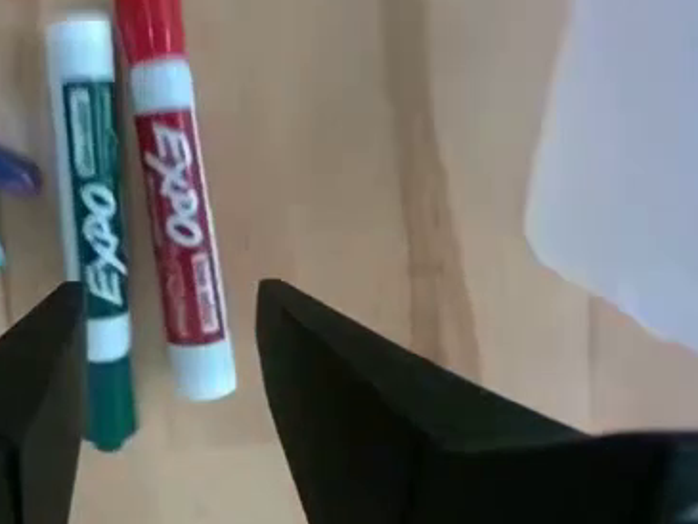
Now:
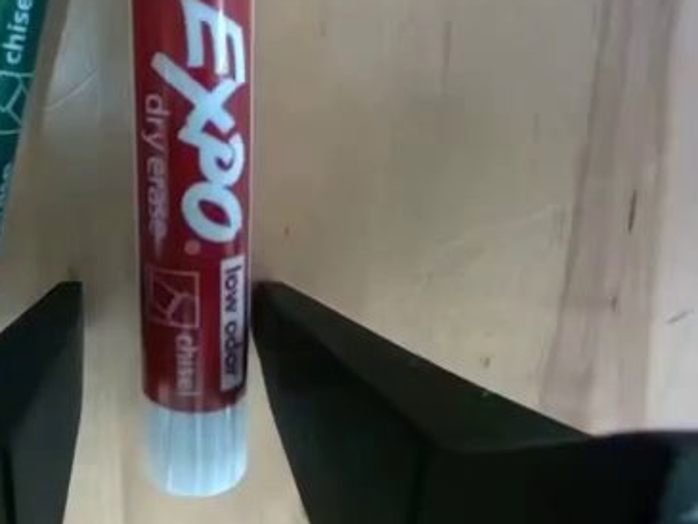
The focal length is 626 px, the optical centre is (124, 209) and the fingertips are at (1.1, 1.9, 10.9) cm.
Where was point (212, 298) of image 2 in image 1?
[189, 278]
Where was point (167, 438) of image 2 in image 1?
[179, 364]
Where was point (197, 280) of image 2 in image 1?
[180, 268]
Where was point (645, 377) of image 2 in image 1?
[471, 314]
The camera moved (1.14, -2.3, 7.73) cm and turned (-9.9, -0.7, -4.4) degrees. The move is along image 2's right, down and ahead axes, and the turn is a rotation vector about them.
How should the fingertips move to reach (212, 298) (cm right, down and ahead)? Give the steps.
Same point in image 1: (189, 278)
Lens distortion: small
Without the rotation = (189, 278) rotated by (9.9, 0.7, 4.4) degrees = (195, 175)
Disparity in y = 175 - 298 = -123 px
Pixels from centre = 175 - 209 = -34 px
Depth = (focal length · move down - pixels from centre · move ahead) / disparity = (626 · (-2.3) - (-34) · 7.73) / (-123) = (-1439.8 - (-262.82)) / (-123) = -1176.98 / (-123) = 9.6 cm
Right of the camera = (x - centre x) · depth / focal length = (212 - 124) · 9.6 / 626 = 1.3 cm
Down from the camera = (y - centre y) · depth / focal length = (298 - 209) · 9.6 / 626 = 1.4 cm
From the fingertips = (right, down, depth) - fingertips = (1.3, 1.4, 9.6) - (1.1, 1.9, 10.9) = (0.2, -0.5, -1.3) cm
Would the fingertips close on that exact spot? yes
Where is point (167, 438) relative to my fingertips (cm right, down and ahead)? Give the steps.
Same point in image 1: (179, 364)
Lens distortion: small
Without the rotation = (179, 364) rotated by (9.9, 0.7, 4.4) degrees = (177, 257)
Disparity in y = 257 - 438 = -181 px
Pixels from centre = 257 - 209 = 48 px
Depth = (focal length · move down - pixels from centre · move ahead) / disparity = (626 · (-2.3) - 48 · 7.73) / (-181) = (-1439.8 - 371.04) / (-181) = -1810.84 / (-181) = 10.0 cm
Right of the camera = (x - centre x) · depth / focal length = (167 - 124) · 10.0 / 626 = 0.7 cm
Down from the camera = (y - centre y) · depth / focal length = (438 - 209) · 10.0 / 626 = 3.7 cm
From the fingertips = (right, down, depth) - fingertips = (0.7, 3.7, 10.0) - (1.1, 1.9, 10.9) = (-0.4, 1.8, -0.9) cm
Would the fingertips close on that exact spot? maybe
